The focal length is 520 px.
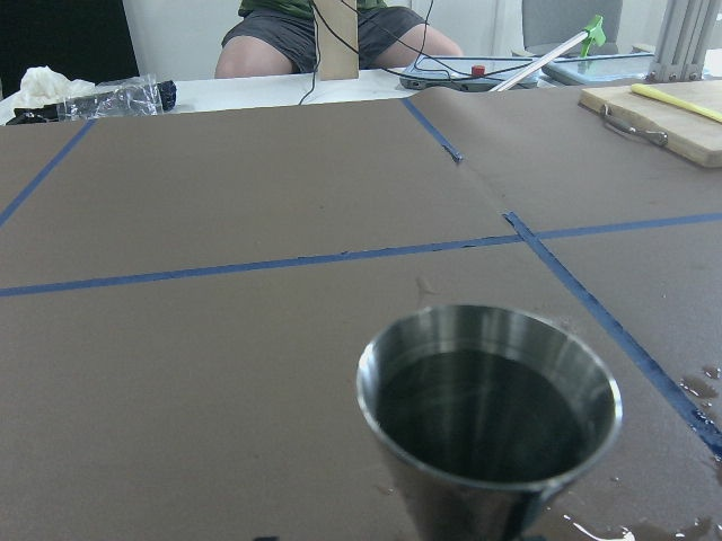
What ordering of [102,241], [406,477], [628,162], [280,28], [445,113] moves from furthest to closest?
1. [280,28]
2. [445,113]
3. [628,162]
4. [102,241]
5. [406,477]

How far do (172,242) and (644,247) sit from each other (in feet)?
1.106

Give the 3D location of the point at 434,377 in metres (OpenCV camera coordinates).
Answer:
(0.017, 0.024, 0.123)

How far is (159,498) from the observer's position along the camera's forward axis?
8.23 inches

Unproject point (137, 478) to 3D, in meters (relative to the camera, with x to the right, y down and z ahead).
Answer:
(-0.093, 0.085, 0.217)

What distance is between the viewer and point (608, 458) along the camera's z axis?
8.58 inches

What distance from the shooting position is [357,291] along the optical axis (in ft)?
1.076

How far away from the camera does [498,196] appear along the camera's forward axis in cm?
44.0

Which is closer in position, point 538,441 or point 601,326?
point 538,441

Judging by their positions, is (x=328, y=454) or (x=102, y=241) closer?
(x=328, y=454)

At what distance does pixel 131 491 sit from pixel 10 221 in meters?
0.317

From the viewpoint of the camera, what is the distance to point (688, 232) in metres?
0.379

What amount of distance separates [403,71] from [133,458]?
1129 mm

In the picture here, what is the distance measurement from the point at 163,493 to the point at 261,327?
10.9cm

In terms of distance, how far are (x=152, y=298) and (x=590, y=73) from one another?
1.114 m

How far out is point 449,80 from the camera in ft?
3.678

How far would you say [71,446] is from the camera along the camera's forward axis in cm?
23.2

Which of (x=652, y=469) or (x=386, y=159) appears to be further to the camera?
(x=386, y=159)

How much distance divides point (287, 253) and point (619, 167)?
32.6cm

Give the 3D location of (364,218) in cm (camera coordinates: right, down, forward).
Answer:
(0.3, -4.4, 41.2)

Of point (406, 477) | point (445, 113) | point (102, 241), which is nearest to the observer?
point (406, 477)

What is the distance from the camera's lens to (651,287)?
0.321 meters

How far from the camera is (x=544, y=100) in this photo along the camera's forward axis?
682mm
